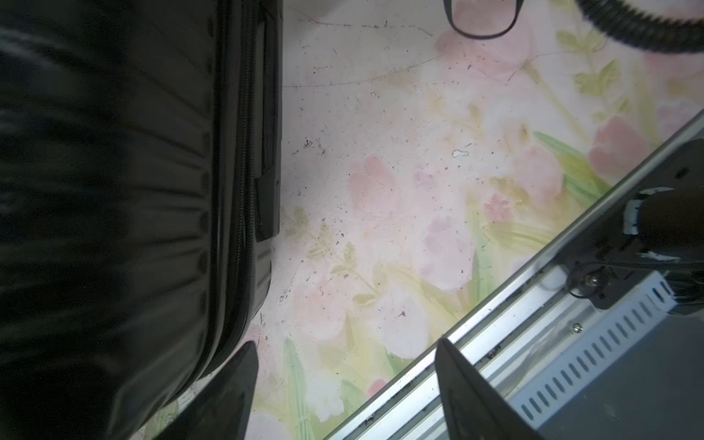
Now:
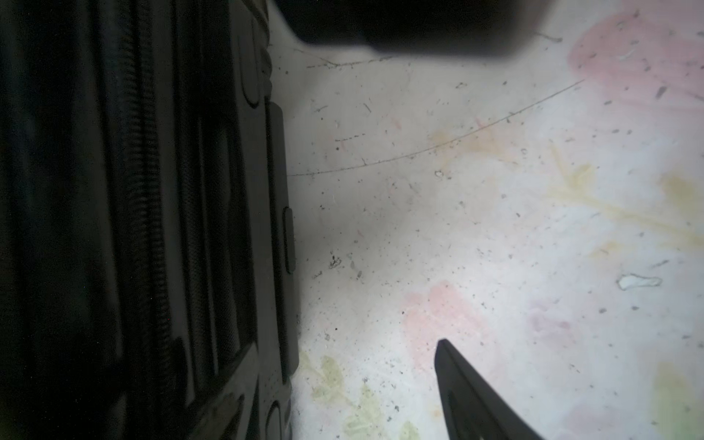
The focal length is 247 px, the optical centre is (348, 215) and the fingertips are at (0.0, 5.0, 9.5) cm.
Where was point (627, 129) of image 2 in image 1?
[457, 81]
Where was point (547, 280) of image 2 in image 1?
[423, 153]
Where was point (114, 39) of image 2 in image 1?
out of view
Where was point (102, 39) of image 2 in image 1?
out of view
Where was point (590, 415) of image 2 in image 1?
[440, 222]
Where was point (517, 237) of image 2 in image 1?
[410, 130]
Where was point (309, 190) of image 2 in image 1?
[293, 97]
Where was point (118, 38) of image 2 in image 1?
out of view
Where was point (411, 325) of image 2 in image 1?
[353, 181]
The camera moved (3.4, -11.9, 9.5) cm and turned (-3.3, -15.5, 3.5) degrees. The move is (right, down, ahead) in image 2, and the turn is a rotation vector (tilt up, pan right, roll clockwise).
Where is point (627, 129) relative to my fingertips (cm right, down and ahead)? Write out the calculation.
Match in image 1: (457, 81)
Lens distortion: small, but non-square pixels can throw off triangulation
Estimated depth ≈ 12.5 cm
Right of the camera ≈ 14.2 cm
Down from the camera ≈ -4.0 cm
From the fingertips = (right, down, depth) - fingertips = (14.2, -4.0, 12.5) - (0.0, 5.0, 9.5) = (14.2, -9.0, 3.0) cm
If I closed now, would that point be between the fingertips? no
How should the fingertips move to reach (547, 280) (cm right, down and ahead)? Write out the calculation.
Match in image 1: (423, 153)
Lens distortion: small
Corrected for the turn = (423, 153) rotated by (3.3, 15.5, -3.5) degrees = (502, 121)
Shift in y = 121 - 280 = -159 px
Pixels from centre = 121 - 215 = -94 px
Depth = (focal length * move down - pixels from centre * move ahead) / shift = (247 * (-11.9) - (-94) * 9.5) / (-159) = (-2939.3 - (-893)) / (-159) = -2046.3 / (-159) = 12.9 cm
Right of the camera ≈ 10.4 cm
Down from the camera ≈ 3.2 cm
From the fingertips = (right, down, depth) - fingertips = (10.4, 3.2, 12.9) - (0.0, 5.0, 9.5) = (10.4, -1.8, 3.4) cm
If I closed now, would that point be between the fingertips? no
